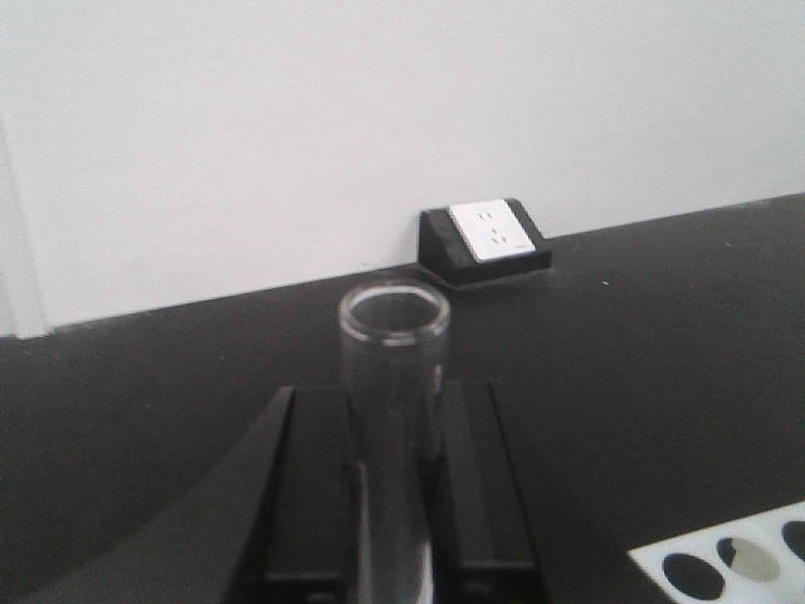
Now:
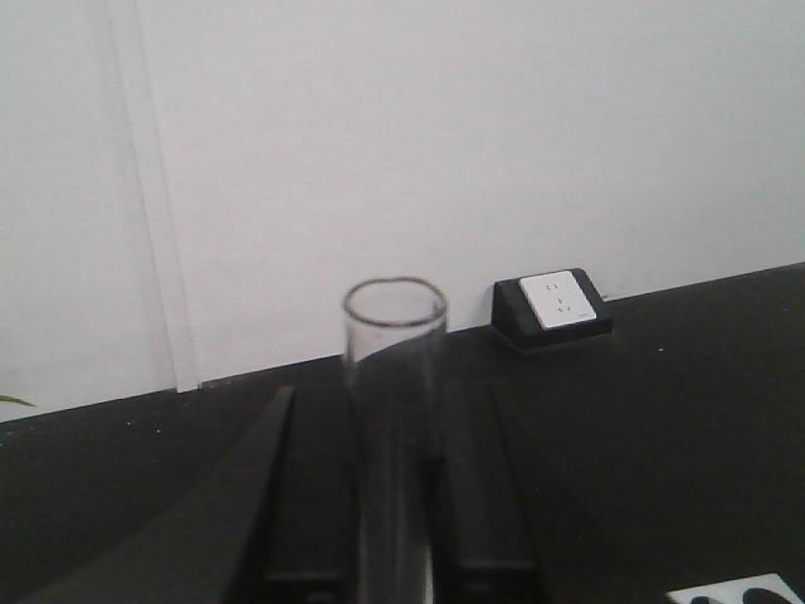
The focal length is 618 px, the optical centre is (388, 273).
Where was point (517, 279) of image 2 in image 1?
[446, 207]
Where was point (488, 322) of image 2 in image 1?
[414, 259]
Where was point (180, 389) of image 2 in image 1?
[22, 336]
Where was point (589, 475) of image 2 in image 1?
[539, 412]
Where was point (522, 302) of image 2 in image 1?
[452, 233]
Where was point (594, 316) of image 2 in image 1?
[532, 248]
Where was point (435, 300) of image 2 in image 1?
moved
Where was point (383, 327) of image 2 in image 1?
moved
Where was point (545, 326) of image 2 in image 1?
[479, 258]
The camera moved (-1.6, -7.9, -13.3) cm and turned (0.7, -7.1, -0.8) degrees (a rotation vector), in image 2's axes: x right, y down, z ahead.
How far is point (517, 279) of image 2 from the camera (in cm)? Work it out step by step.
In image 1: (446, 207)
Lens distortion: small
Corrected for the turn = (446, 207) rotated by (-0.7, 7.1, 0.8) degrees = (525, 215)
Disparity in y = 215 - 279 = -64 px
Pixels from centre = 215 - 273 = -58 px
Depth = (focal length · move down - pixels from centre · move ahead) / disparity = (618 · (-7.9) - (-58) · (-13.3)) / (-64) = (-4882.2 - 771.4) / (-64) = -5653.6 / (-64) = 88.3 cm
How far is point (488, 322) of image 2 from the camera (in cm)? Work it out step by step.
In image 1: (414, 259)
Lens distortion: small
Corrected for the turn = (414, 259) rotated by (-0.7, 7.1, 0.8) degrees = (492, 267)
Disparity in y = 267 - 322 = -55 px
Pixels from centre = 267 - 273 = -6 px
Depth = (focal length · move down - pixels from centre · move ahead) / disparity = (618 · (-7.9) - (-6) · (-13.3)) / (-55) = (-4882.2 - 79.8) / (-55) = -4962 / (-55) = 90.2 cm
